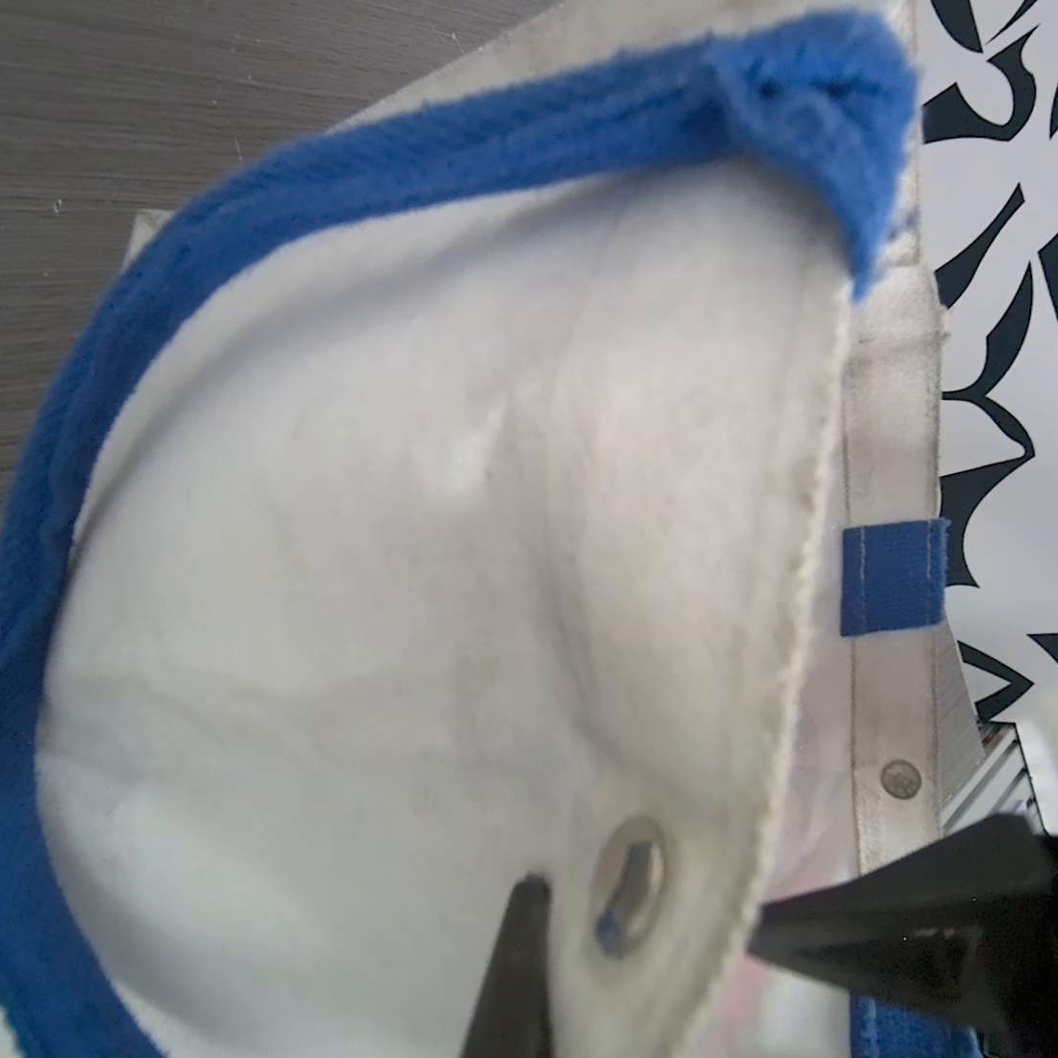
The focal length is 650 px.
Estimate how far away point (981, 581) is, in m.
0.677
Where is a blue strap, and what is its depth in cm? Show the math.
Location: (892, 568)
Endpoints: (893, 523), (893, 629)
Size in the image = 629 - 523 = 106 px
Physical size ≈ 3.7 cm
Depth = focal length × physical size / size in the image = 650 × 3.7 / 106 = 22.7 cm
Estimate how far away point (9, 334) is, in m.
0.244
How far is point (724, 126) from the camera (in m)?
0.061
